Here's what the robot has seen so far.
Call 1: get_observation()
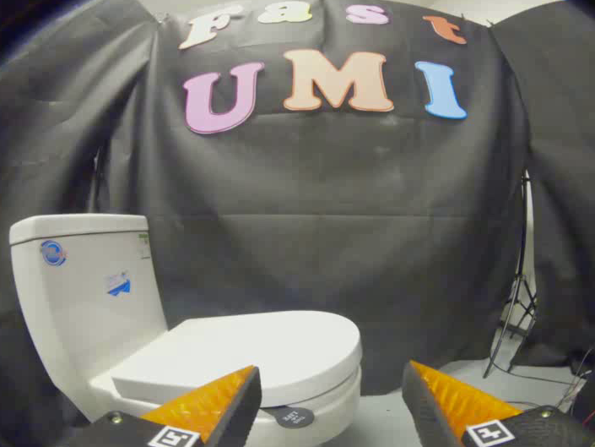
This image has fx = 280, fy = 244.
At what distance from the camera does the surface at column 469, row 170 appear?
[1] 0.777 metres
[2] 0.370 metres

[1] 0.777 metres

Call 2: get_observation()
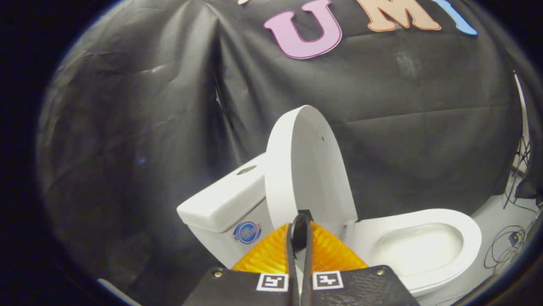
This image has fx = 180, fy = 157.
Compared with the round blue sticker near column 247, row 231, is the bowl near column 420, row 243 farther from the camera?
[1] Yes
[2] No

[1] Yes

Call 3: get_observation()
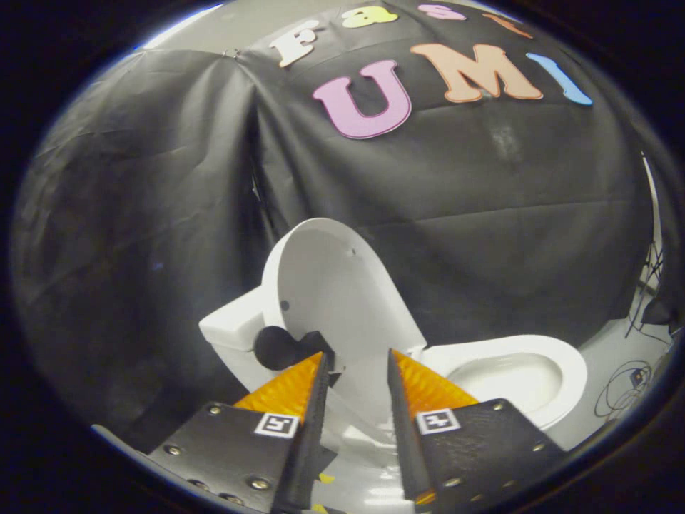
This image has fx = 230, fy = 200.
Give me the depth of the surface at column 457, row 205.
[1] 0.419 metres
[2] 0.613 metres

[2] 0.613 metres

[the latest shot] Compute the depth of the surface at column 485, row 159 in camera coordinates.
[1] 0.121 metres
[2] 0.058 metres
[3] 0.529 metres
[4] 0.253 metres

[3] 0.529 metres

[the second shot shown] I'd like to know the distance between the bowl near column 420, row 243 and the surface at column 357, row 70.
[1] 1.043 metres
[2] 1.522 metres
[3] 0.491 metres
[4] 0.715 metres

[4] 0.715 metres

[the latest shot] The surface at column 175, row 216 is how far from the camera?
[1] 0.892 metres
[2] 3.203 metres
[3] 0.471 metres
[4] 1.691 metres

[3] 0.471 metres

